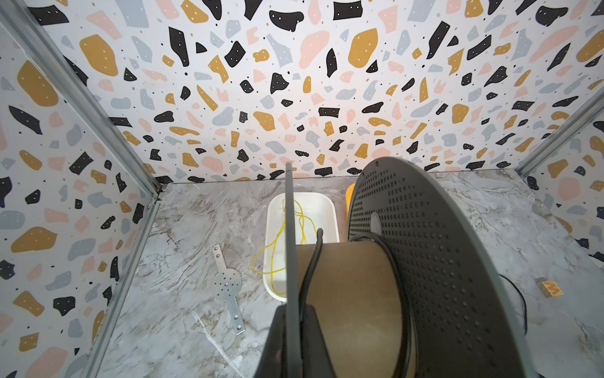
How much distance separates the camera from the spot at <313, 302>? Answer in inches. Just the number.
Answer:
4.3
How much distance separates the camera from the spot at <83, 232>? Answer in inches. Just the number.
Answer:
17.6
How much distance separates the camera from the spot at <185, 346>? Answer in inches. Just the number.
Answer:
16.2
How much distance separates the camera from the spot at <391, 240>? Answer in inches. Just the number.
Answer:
5.2
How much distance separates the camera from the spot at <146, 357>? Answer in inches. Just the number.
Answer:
15.8
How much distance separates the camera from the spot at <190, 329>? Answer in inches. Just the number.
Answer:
16.9
